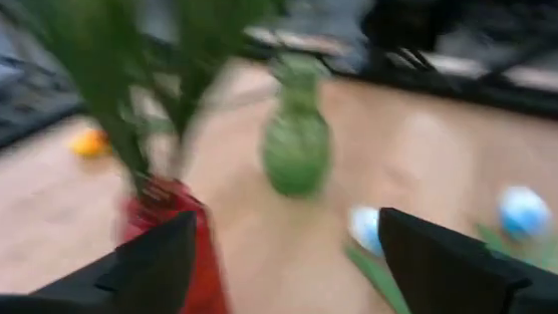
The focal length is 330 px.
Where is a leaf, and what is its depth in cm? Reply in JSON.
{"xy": [374, 271], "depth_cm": 27.5}
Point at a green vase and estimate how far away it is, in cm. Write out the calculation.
Pixel: (296, 146)
Edges: (267, 125), (327, 125)
Size in pixels = 327 − 267 = 60 px
Actual size ≈ 6.0 cm
Distance = focal length × actual size ÷ size in pixels = 330 × 6.0 ÷ 60 = 33.0 cm
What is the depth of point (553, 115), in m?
0.45
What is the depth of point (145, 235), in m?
0.08
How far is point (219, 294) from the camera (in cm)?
21.6
